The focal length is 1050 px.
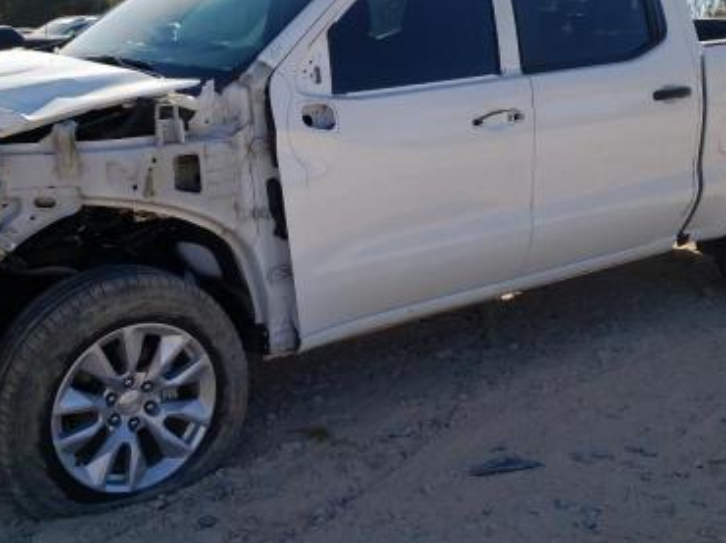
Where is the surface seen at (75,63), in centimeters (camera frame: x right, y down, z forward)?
(-113, -82, 407)

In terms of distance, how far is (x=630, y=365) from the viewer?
5.03 meters

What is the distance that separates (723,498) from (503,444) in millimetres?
837

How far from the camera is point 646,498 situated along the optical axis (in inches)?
150

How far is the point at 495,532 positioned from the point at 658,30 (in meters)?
2.72

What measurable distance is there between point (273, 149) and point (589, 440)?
1714mm

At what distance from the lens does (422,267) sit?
14.2ft

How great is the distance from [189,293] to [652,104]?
2472 mm

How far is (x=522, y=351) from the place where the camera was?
5.18 m

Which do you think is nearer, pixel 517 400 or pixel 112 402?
pixel 112 402

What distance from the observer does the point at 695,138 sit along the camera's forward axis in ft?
17.1

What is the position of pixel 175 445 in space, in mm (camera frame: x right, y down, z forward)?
(-680, 631, 3826)

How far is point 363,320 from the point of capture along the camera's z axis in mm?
4257

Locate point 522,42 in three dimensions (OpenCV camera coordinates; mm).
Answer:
(689, -991, 4521)

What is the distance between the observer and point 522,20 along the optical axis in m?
4.54

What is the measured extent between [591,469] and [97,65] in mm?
2420

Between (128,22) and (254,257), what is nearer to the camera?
(254,257)

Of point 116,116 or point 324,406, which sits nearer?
point 116,116

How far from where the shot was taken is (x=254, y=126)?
381 cm

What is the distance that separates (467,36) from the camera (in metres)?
4.37

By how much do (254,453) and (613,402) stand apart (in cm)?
158
